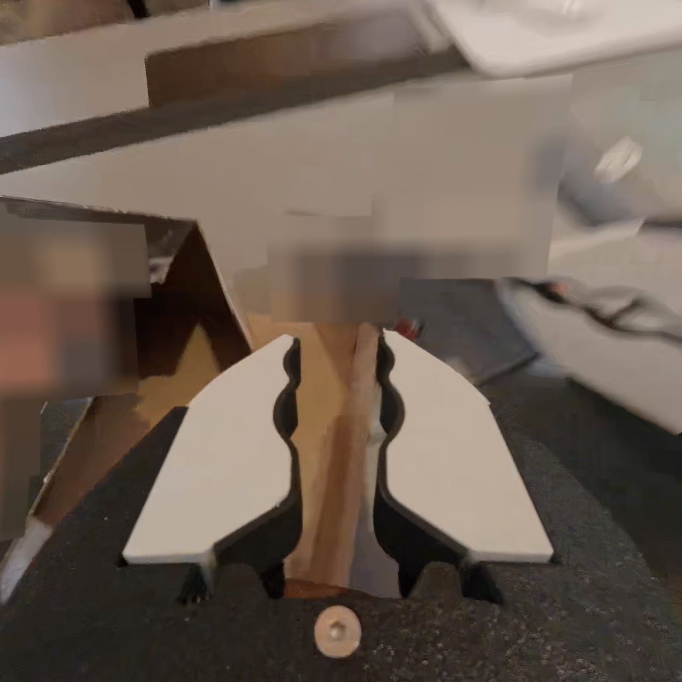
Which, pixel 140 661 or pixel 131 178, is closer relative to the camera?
pixel 140 661

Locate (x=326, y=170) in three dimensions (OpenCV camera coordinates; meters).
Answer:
(-0.012, -0.124, 0.297)

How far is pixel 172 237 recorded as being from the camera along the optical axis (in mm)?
169

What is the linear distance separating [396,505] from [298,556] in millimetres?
121

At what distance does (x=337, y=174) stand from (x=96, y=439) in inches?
9.21

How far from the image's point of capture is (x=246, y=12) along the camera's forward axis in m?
0.41

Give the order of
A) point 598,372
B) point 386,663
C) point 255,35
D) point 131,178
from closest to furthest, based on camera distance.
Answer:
point 386,663 → point 598,372 → point 131,178 → point 255,35

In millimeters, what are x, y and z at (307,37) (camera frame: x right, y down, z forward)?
(-33, -284, 388)

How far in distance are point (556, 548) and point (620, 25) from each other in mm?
488

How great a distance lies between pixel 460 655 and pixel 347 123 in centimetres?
34.9

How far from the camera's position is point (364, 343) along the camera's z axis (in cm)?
22.0

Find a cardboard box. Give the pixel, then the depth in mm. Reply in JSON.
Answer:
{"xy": [189, 304], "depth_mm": 239}

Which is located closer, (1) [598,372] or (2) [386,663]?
(2) [386,663]

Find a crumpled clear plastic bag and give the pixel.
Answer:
[660, 329]

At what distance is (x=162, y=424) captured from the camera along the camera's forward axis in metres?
0.09

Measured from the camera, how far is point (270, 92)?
0.35 m

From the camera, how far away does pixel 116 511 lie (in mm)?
67

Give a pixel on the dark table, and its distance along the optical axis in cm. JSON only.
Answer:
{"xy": [629, 480], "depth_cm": 18.1}

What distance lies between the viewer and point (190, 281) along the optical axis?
0.693 feet

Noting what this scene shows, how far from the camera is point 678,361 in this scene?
0.421 feet
